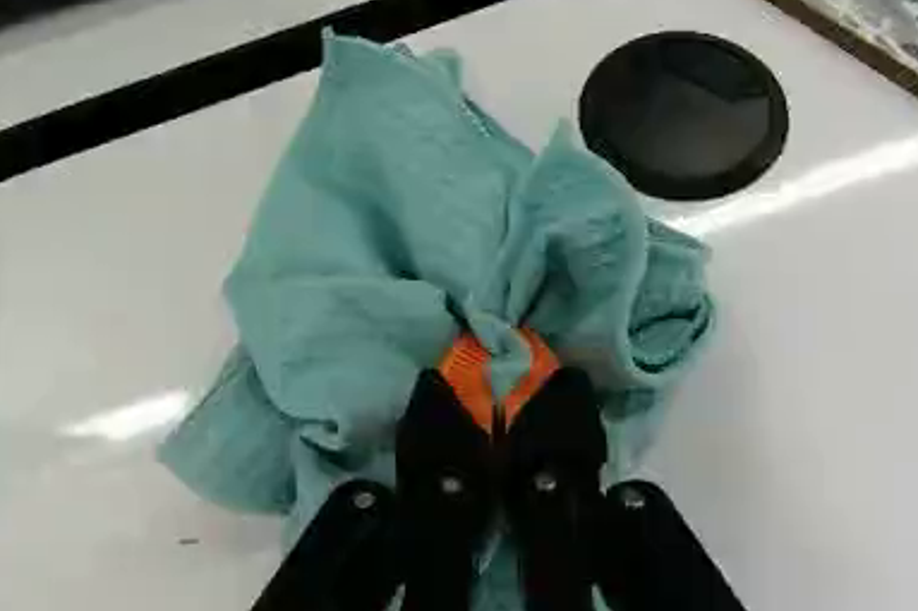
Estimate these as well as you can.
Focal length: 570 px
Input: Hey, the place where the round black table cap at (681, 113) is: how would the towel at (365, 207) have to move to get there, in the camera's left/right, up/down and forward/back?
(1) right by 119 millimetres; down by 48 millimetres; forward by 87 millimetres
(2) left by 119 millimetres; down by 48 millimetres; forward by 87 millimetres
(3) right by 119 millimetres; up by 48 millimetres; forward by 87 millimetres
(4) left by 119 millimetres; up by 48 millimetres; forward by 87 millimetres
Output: 3
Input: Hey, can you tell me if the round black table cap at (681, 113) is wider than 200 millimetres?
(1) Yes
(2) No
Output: 2
